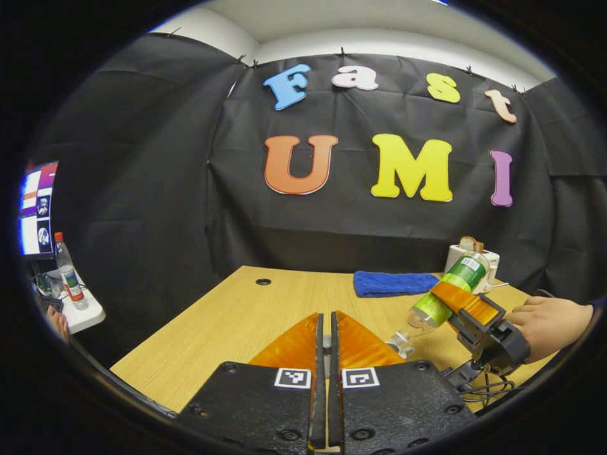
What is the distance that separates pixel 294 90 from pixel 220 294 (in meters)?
1.046

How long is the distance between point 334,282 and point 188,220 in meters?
0.633

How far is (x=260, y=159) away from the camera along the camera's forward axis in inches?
31.91

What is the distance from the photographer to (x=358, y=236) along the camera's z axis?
712mm

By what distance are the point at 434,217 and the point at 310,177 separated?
1.695ft

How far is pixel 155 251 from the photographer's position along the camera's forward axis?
600 mm

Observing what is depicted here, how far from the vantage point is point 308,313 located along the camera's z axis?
0.454 meters

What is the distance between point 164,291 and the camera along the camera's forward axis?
615 millimetres

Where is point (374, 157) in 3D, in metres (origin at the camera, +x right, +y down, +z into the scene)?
(0.270, -0.314, 0.708)

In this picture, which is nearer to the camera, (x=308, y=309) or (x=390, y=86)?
(x=308, y=309)

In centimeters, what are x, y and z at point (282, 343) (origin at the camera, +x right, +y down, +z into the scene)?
(-1.4, 7.5, 9.7)

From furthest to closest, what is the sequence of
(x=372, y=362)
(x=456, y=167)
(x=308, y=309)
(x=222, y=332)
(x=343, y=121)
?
(x=343, y=121)
(x=456, y=167)
(x=308, y=309)
(x=222, y=332)
(x=372, y=362)

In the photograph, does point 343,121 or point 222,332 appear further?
point 343,121

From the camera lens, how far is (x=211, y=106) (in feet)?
2.477

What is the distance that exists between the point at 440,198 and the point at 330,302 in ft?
1.959

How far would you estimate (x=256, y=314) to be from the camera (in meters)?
0.436

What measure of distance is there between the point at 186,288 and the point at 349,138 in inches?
38.00

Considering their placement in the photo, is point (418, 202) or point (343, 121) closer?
point (418, 202)

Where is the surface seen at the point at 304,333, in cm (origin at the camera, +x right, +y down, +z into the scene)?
(-0.1, 7.5, 11.0)

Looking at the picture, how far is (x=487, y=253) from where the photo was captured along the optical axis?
48.2 cm

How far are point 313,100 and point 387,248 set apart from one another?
32.16 inches

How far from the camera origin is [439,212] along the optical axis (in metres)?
0.649

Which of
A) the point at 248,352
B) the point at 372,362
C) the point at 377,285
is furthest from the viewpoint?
the point at 377,285
